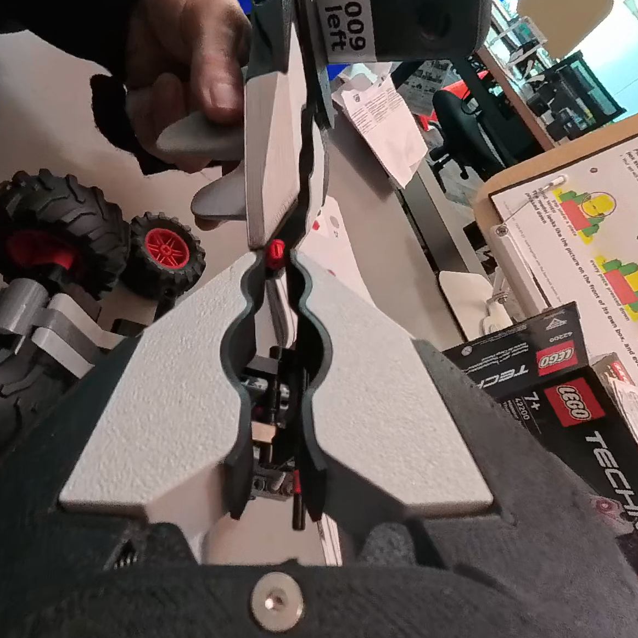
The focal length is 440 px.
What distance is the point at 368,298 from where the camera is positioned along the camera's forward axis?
0.446 meters

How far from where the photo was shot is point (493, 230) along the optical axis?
49.7cm

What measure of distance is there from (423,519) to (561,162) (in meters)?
0.547

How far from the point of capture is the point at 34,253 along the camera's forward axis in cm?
16.0

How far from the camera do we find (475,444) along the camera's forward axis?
0.076 metres

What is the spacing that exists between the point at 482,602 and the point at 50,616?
4.8cm

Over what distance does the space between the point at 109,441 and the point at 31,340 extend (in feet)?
0.314

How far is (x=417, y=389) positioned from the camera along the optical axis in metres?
0.085

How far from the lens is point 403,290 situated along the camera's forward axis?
51.0cm

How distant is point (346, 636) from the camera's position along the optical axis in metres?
0.050

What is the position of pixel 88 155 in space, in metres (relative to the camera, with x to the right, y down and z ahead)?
(-0.161, -0.115, 0.286)

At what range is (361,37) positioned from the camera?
0.739ft

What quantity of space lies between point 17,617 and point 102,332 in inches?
5.49

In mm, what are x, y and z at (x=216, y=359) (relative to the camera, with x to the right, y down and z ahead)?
(-21, 8, 88)

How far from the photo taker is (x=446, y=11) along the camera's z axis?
0.669ft

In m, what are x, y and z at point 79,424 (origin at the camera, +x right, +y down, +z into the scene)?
(-0.041, 0.018, 0.072)
